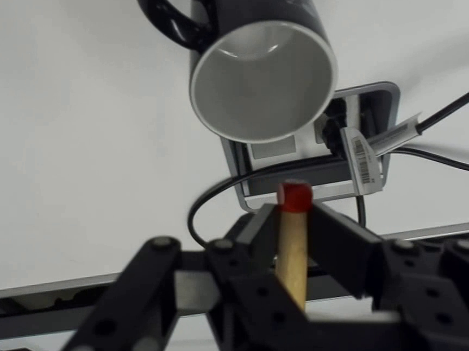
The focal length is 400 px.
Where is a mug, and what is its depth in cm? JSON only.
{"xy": [264, 66], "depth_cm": 30.0}
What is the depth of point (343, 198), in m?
0.47
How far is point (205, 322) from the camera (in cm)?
12.1
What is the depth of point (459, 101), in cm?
30.5
